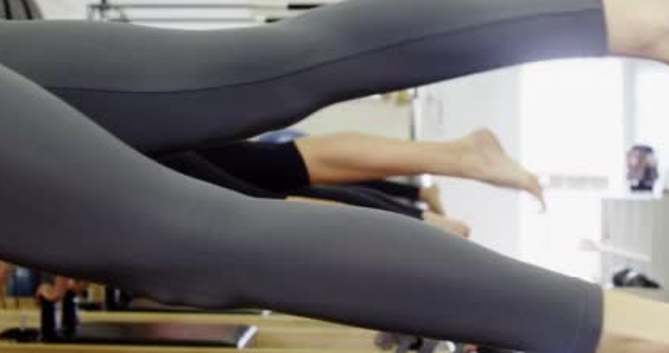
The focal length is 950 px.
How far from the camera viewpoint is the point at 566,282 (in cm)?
79

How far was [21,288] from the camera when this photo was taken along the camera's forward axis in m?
4.07

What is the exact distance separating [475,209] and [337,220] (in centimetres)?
673

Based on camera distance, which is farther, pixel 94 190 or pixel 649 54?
pixel 649 54

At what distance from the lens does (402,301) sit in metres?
0.76

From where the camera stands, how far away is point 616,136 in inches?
300

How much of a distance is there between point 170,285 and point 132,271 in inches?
1.3

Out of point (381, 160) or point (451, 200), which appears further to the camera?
point (451, 200)

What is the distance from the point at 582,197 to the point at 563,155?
39 cm

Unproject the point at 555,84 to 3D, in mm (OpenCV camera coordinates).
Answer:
(1801, -746, 7704)

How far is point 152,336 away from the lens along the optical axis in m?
2.67

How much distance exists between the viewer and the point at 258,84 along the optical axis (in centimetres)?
100

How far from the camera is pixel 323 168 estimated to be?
227 centimetres

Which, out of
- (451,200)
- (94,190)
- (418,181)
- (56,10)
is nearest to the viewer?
(94,190)

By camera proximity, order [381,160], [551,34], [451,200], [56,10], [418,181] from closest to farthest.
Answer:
1. [551,34]
2. [381,160]
3. [418,181]
4. [56,10]
5. [451,200]

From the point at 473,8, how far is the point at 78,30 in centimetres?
42

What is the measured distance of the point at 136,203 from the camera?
736 millimetres

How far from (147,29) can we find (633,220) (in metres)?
4.98

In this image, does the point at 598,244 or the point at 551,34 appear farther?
the point at 598,244

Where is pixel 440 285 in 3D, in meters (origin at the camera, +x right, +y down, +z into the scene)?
(0.08, 0.09, 0.76)

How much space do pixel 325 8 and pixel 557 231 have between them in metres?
7.09

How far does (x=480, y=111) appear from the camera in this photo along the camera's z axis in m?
7.45

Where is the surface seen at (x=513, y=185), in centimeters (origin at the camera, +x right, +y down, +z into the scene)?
(41, 2, 215)
